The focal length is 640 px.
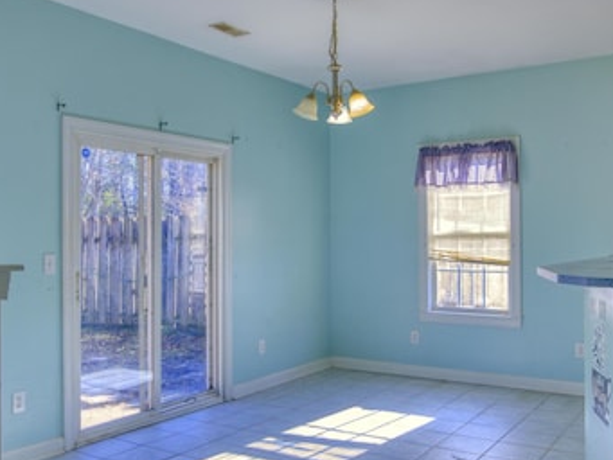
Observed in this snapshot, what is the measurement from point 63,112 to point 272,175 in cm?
221

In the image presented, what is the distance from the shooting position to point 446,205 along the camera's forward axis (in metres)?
5.96

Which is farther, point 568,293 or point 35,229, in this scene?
point 568,293

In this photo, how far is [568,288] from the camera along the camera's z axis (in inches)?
210

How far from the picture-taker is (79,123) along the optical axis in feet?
13.4

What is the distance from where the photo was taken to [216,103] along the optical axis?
5.22 m

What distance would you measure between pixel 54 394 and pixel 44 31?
7.31 feet

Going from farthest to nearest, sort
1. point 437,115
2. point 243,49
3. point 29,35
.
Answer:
point 437,115, point 243,49, point 29,35

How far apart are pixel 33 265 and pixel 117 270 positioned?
2.22 feet

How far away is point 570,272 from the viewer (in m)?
2.70

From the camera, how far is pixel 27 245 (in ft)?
12.5

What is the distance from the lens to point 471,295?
5.86 meters

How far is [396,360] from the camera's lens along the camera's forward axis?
20.4ft

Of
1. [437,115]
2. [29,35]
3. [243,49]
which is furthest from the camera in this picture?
[437,115]

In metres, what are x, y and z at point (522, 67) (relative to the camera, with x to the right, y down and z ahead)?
(1.85, -1.40, 5.57)

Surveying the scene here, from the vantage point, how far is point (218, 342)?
526 centimetres

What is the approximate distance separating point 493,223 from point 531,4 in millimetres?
2166

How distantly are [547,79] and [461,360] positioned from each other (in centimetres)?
257

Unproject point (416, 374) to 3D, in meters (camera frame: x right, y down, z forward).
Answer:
(1.03, 1.36, 6.09)

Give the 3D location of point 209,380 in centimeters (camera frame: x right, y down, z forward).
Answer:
(-80, 123, 526)

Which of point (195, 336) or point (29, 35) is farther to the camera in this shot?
point (195, 336)

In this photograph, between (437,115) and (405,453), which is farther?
(437,115)

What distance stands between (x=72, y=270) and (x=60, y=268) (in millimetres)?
84
